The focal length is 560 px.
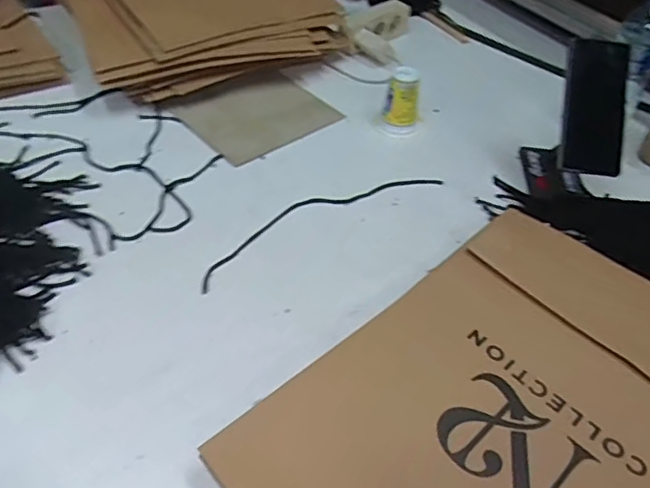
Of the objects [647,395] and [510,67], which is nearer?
[647,395]

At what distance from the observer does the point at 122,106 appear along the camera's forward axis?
2.743 ft

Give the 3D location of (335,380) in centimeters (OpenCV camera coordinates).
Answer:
(1.0, 12.7, 51.7)

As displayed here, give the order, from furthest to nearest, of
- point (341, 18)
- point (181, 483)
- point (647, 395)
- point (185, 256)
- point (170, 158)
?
point (341, 18) > point (170, 158) > point (185, 256) > point (647, 395) > point (181, 483)

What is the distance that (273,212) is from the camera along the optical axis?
0.70 m

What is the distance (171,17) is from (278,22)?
0.17m

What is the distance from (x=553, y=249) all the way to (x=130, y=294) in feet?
1.60

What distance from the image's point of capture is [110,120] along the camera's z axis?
811 mm

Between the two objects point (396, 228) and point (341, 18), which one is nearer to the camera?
point (396, 228)

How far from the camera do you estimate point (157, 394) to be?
51.7 centimetres

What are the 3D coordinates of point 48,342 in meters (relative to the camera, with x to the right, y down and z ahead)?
(-0.270, 0.096, 0.543)

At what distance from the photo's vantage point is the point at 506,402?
50.6 cm

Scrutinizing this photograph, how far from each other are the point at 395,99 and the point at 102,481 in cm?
59.7

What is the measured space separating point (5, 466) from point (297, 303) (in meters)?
0.30

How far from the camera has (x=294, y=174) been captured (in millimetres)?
753

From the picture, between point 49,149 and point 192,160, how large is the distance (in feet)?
0.64

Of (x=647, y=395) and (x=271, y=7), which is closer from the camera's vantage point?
(x=647, y=395)

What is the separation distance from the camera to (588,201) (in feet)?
2.39

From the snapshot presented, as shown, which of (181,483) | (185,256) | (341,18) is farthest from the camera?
(341,18)

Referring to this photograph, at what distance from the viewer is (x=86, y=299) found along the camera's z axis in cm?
58.1

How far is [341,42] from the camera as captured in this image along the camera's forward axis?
96.8cm

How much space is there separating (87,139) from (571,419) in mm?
684

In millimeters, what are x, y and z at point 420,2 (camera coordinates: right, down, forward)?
(210, -531, 1223)
